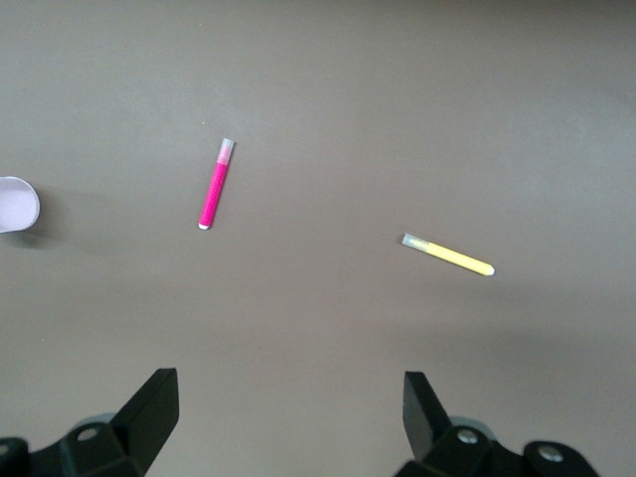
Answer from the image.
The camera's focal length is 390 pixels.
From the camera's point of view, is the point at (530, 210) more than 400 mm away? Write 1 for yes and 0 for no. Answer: 1
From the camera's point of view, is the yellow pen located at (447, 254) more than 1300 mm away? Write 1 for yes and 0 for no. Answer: 0
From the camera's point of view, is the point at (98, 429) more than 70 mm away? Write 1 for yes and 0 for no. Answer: 1
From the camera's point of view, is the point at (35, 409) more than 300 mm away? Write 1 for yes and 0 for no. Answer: 1
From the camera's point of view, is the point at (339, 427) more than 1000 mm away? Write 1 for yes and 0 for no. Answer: 0
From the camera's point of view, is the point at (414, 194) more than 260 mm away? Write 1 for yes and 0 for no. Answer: 1
